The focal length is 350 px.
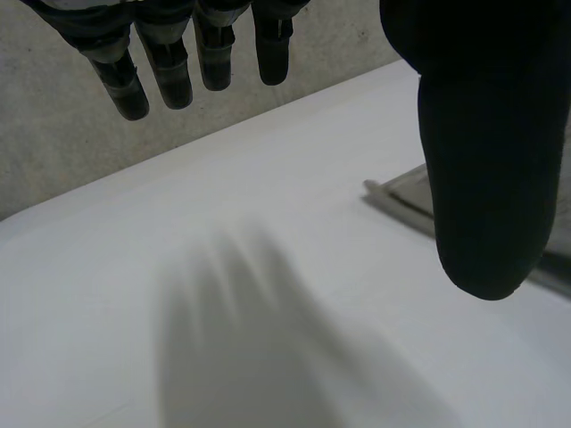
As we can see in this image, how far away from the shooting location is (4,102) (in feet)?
1.779

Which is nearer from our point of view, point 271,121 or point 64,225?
point 64,225

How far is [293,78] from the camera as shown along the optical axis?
27.65 inches

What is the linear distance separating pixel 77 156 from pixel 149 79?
18.4cm

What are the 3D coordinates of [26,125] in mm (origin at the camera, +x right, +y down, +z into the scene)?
(-422, -149, 564)

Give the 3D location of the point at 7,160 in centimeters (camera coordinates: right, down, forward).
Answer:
(-45.9, -9.3, 57.2)

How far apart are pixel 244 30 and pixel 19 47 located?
1.169ft

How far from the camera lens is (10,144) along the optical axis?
566 millimetres

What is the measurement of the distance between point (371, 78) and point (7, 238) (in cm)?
66.9

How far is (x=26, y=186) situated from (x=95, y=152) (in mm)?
126

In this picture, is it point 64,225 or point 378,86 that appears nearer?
point 64,225

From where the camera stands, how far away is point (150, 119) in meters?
0.630

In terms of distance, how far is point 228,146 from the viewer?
1.836 feet

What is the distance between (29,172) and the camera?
1.934 ft

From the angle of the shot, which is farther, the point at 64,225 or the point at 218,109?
the point at 218,109

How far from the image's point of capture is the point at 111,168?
0.634 metres

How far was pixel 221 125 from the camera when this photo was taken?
0.680 m

